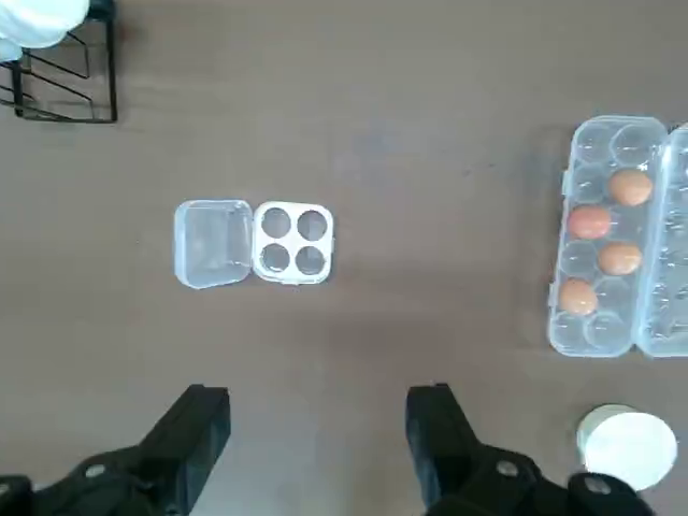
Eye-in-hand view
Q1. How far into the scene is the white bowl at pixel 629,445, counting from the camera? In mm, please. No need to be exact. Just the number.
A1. 554

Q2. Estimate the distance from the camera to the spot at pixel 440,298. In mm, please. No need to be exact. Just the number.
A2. 576

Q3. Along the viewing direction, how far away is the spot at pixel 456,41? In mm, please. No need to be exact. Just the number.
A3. 518

